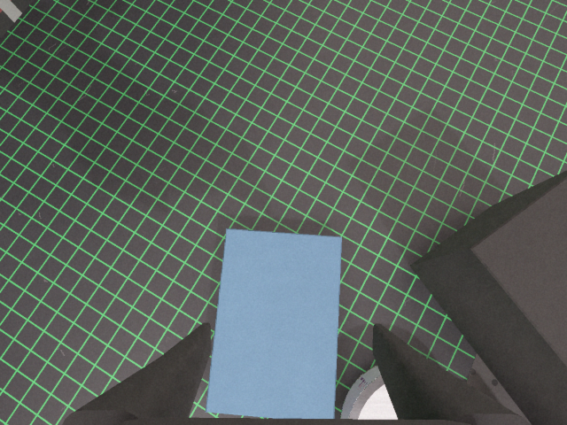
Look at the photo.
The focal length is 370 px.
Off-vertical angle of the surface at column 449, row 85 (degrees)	90
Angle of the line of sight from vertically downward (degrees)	13
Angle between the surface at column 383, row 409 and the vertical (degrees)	90
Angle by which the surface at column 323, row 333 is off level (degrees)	0
